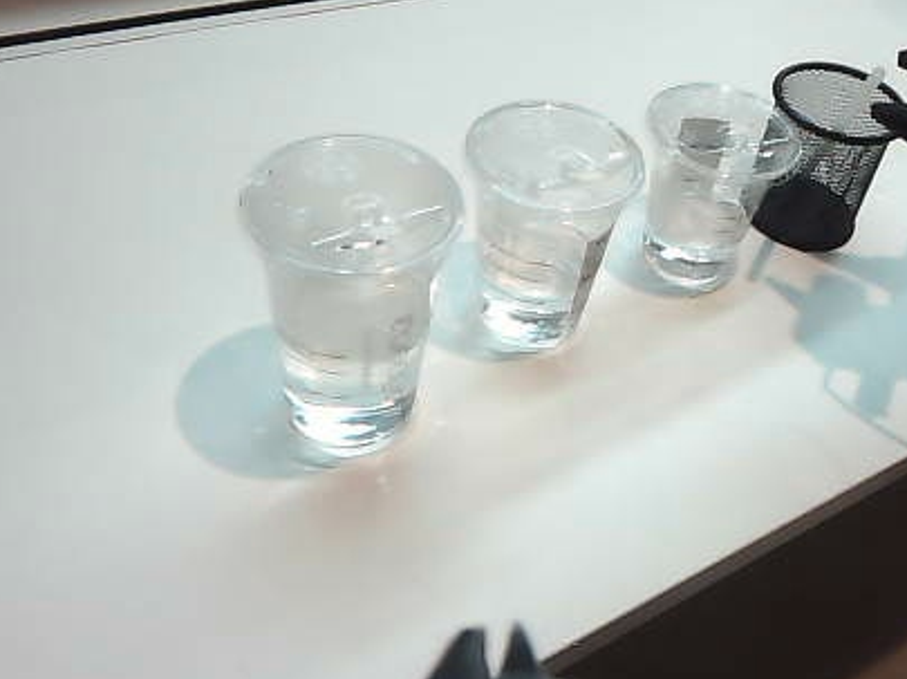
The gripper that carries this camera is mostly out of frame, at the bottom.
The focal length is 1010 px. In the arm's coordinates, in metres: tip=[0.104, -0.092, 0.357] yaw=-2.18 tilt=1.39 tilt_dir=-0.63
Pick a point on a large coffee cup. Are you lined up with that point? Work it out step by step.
Large coffee cup: pixel (352, 285)
Spot straight below the gripper: below the image
Error right in the image ≈ -0.068 m
Error up in the image ≈ 0.271 m
Image right, in the arm's axes = (cos(yaw), sin(yaw)) = (cos(-2.18), sin(-2.18)) = (-0.572, -0.820)
Image up, in the arm's axes = (-sin(yaw), cos(yaw)) = (0.820, -0.572)
Move = error right * image right + error up * image up = -0.068 * (-0.572, -0.820) + 0.271 * (0.820, -0.572) = (0.261, -0.099) m
New position = tip + move = (0.104, -0.092) + (0.261, -0.099) = (0.365, -0.191) m
Distance to move = sqrt(0.261^2 + (-0.099)^2) = 0.279 m
Lined up (within 0.02 m)? 0.279 >= 0.02, so no
